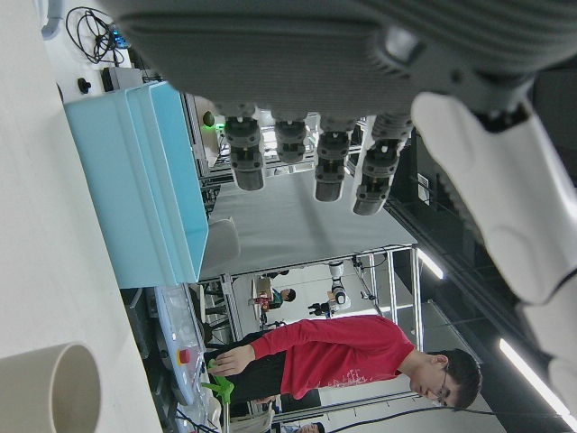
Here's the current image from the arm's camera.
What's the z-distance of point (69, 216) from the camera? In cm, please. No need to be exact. ~55 cm
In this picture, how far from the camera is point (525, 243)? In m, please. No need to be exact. ~0.08 m
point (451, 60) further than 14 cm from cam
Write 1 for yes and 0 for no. 0
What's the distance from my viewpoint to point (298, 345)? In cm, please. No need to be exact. ~181 cm
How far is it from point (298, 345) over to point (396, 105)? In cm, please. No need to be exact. ~183 cm
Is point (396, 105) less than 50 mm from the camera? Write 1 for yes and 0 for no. 0
